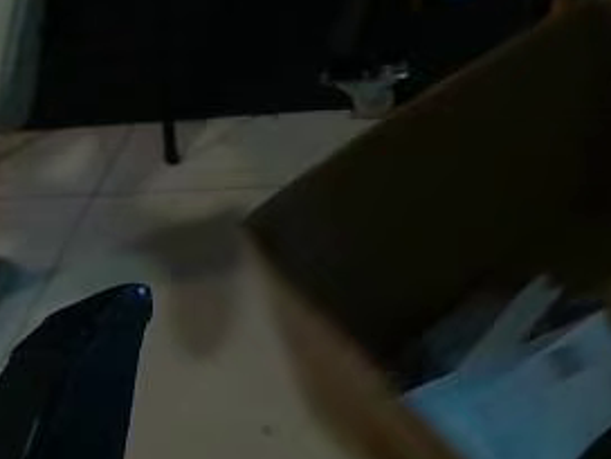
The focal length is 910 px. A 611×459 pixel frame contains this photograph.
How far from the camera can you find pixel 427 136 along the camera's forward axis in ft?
1.58

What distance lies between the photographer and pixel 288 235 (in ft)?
1.48

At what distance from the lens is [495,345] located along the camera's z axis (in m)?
0.50

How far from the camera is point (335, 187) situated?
458 mm

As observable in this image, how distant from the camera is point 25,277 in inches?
48.91

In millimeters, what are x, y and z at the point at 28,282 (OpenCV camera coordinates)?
(-369, 68, 1236)

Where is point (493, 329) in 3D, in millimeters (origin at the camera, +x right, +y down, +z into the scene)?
(106, 55, 510)

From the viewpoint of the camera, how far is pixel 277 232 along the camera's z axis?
1.463ft

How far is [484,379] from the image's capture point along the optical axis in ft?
1.57

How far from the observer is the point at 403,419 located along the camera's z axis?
35.4 cm

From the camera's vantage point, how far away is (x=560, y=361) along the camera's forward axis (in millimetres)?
477
